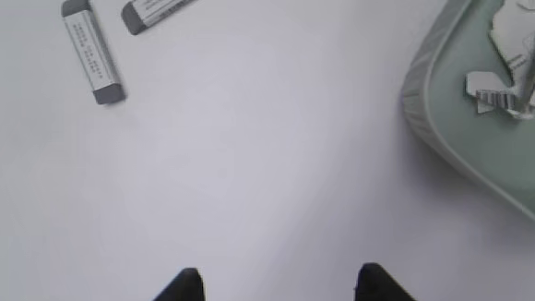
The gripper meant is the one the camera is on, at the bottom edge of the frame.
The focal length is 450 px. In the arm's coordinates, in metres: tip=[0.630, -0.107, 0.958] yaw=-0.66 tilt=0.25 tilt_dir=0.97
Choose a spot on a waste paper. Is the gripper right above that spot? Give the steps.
Waste paper: pixel (517, 64)
Going straight down, the gripper lands at: (282, 195)
Error right in the picture ≈ 0.141 m
Error up in the picture ≈ 0.081 m
Picture right, in the arm's axes = (cos(yaw), sin(yaw)) = (cos(-0.66), sin(-0.66)) = (0.790, -0.613)
Picture up, in the arm's axes = (-sin(yaw), cos(yaw)) = (0.613, 0.790)
Move = error right × picture right + error up × picture up = 0.141 × (0.790, -0.613) + 0.081 × (0.613, 0.790) = (0.161, -0.022) m
Goal = tip + move = (0.630, -0.107) + (0.161, -0.022) = (0.791, -0.129) m
Length of the move = √(0.161² + (-0.022)²) = 0.162 m
Lined up (within 0.02 m)? 0.162 ≥ 0.02, so no
